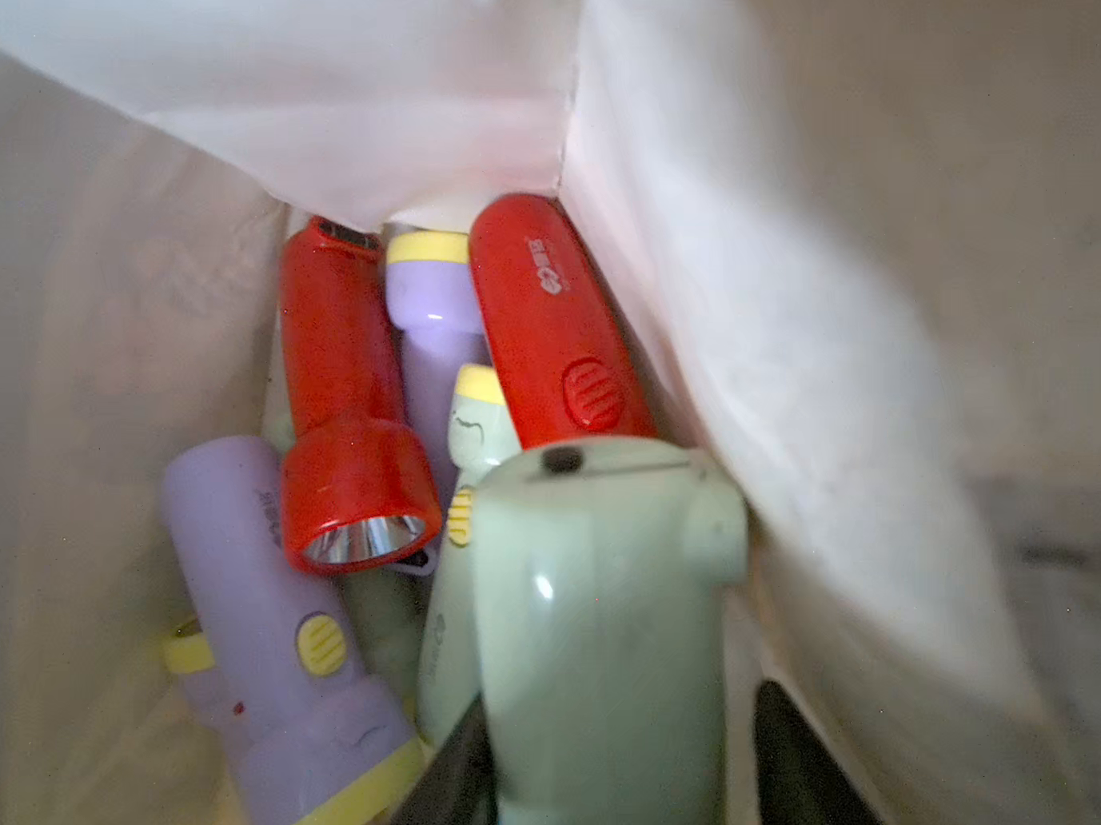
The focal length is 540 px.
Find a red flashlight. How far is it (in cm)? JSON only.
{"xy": [359, 493], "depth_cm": 15.1}
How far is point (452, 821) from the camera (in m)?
0.070
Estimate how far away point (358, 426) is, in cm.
16.1
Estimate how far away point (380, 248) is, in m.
0.195
